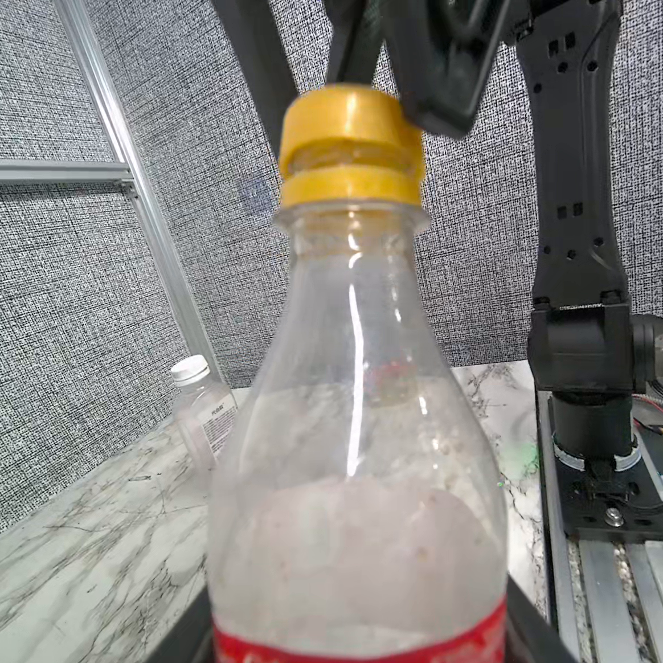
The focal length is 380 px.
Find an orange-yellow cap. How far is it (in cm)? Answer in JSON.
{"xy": [348, 126], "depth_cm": 6.4}
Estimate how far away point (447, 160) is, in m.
0.589
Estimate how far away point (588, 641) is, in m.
0.230
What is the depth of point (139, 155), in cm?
74.7
